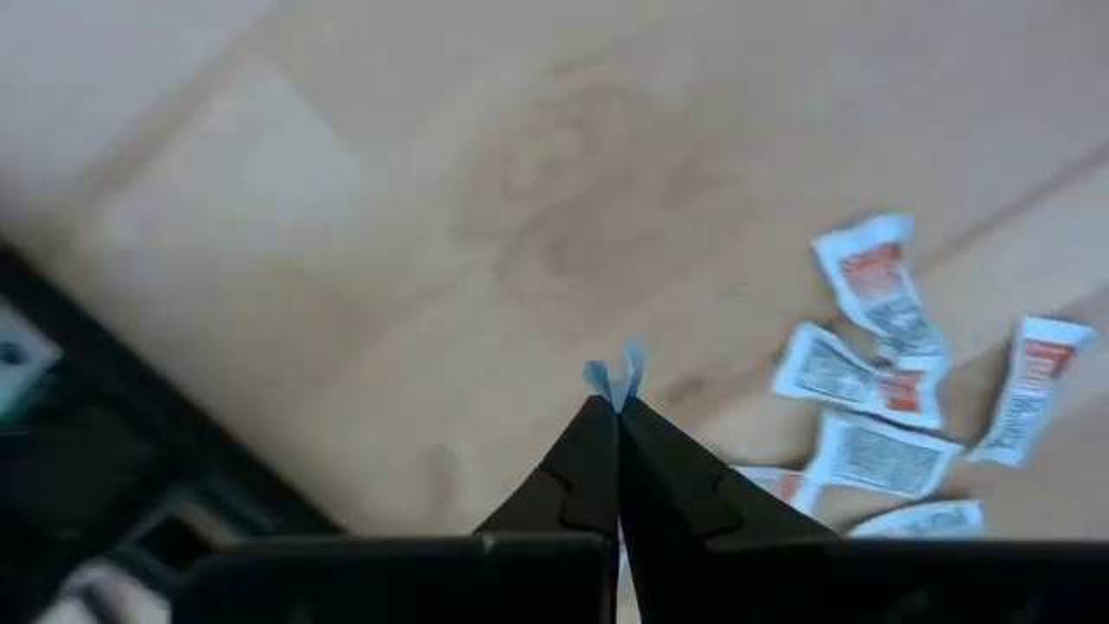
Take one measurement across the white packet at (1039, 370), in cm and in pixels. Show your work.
Actual size ≈ 5.9 cm
Opposite edges: (999, 462), (1062, 321)
Size in the image = √((1062 - 999)² + (462 - 321)²) = 154 px
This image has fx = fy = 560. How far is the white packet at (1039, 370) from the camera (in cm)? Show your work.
Depth = focal length × actual size / size in the image = 560 × 5.9 / 154 = 21.5 cm
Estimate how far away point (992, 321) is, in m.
0.20
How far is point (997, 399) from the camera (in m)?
0.21
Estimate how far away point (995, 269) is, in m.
0.19
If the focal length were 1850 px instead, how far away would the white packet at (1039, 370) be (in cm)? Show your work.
Depth = focal length × actual size / size in the image = 1850 × 5.9 / 154 = 70.9 cm
